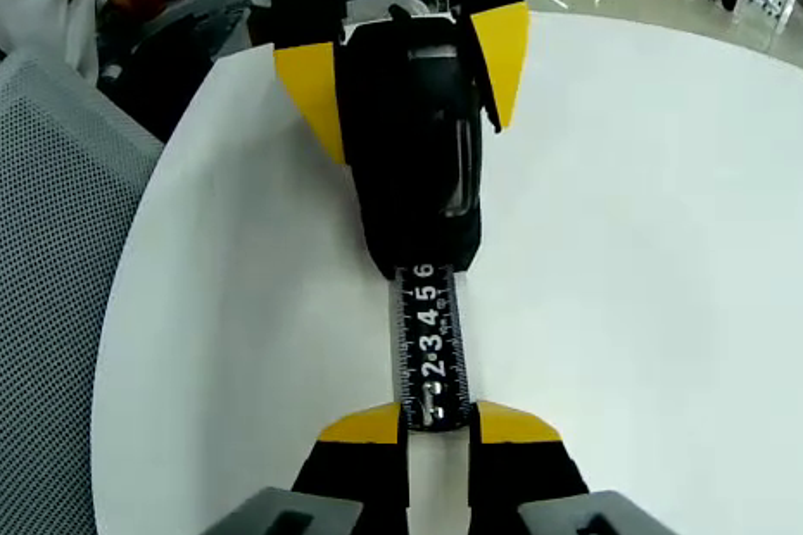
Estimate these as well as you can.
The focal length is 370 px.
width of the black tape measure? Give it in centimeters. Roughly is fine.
2 cm
